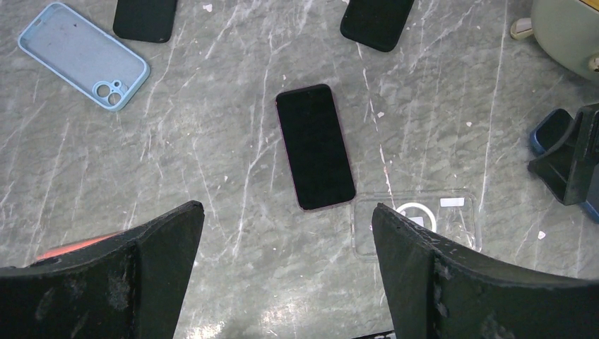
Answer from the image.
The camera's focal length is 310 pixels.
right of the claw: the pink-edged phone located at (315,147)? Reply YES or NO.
YES
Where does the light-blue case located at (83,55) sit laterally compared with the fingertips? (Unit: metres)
0.267 m left
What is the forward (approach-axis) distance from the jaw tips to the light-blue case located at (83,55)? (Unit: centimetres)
26.9 cm
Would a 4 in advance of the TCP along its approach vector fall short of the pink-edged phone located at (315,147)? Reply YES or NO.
YES
